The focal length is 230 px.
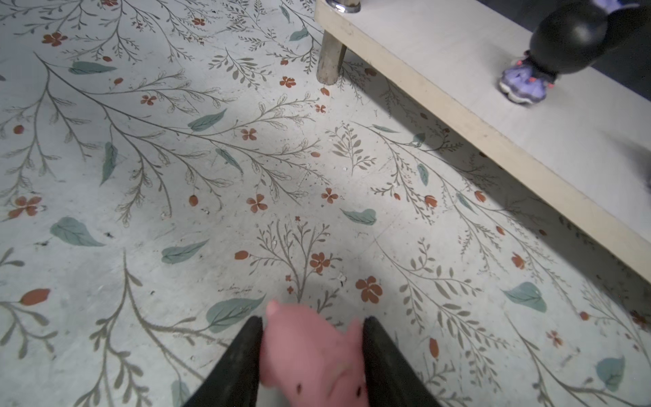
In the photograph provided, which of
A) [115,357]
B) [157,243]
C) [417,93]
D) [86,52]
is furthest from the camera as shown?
[86,52]

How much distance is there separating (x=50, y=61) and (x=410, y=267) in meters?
0.327

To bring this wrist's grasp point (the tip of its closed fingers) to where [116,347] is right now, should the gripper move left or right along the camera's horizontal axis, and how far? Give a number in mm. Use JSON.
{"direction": "left", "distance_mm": 95}

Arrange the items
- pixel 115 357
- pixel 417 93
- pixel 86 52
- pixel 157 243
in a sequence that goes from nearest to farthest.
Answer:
pixel 115 357 < pixel 157 243 < pixel 417 93 < pixel 86 52

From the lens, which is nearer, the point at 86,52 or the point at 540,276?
the point at 540,276

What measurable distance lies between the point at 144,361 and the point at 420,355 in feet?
0.485

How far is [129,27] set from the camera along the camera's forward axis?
230 millimetres

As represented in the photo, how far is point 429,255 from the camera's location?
0.550 feet

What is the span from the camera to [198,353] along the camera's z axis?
11.7cm

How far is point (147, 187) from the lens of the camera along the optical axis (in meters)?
0.153

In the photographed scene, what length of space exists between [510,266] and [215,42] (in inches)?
13.16

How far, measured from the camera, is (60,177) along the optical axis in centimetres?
14.6

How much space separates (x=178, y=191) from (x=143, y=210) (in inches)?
0.88

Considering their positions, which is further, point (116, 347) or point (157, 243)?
point (157, 243)

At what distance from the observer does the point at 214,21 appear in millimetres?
263

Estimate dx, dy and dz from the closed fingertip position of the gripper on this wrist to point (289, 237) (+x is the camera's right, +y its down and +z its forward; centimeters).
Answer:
(-1.5, -2.5, 6.0)

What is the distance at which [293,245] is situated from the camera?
6.01 inches

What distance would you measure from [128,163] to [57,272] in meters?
0.071

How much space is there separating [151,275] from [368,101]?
23.2cm

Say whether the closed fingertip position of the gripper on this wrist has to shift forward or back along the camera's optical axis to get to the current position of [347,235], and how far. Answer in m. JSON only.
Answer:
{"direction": "forward", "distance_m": 0.069}

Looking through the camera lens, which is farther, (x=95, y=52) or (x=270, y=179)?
(x=95, y=52)

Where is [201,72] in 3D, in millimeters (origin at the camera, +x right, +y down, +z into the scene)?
(-106, -111, 217)

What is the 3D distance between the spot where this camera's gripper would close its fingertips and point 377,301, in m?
0.067

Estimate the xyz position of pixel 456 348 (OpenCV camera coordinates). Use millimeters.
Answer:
(88, 87, 140)

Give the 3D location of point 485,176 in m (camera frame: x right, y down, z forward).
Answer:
(0.165, -0.019, 0.218)

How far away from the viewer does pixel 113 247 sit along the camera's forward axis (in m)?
0.133

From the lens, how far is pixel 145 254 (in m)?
0.134
